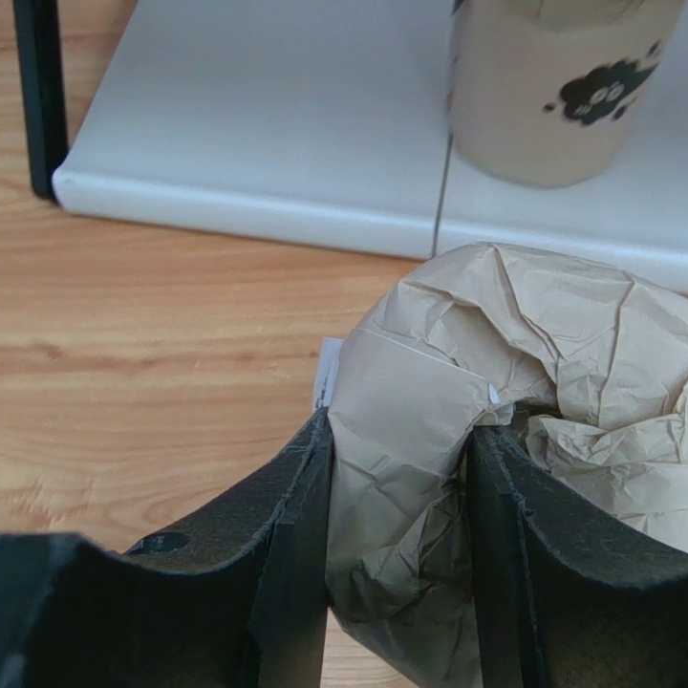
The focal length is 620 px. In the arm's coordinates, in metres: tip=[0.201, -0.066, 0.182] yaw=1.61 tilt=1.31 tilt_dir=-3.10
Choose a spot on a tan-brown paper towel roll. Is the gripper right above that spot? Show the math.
Tan-brown paper towel roll: pixel (513, 326)
Going straight down, the gripper lands at: (406, 428)
Error right in the picture ≈ 0.022 m
Error up in the picture ≈ 0.013 m
Picture right, in the arm's axes = (cos(yaw), sin(yaw)) = (cos(1.61), sin(1.61)) = (-0.039, 0.999)
Picture up, in the arm's axes = (-sin(yaw), cos(yaw)) = (-0.999, -0.039)
Move = error right × picture right + error up × picture up = 0.022 × (-0.039, 0.999) + 0.013 × (-0.999, -0.039) = (-0.014, 0.021) m
Target = tip + move = (0.201, -0.066) + (-0.014, 0.021) = (0.187, -0.045) m
Length of the move = √((-0.014)² + 0.021²) = 0.025 m
Lined up (within 0.02 m)? 0.025 ≥ 0.02, so no
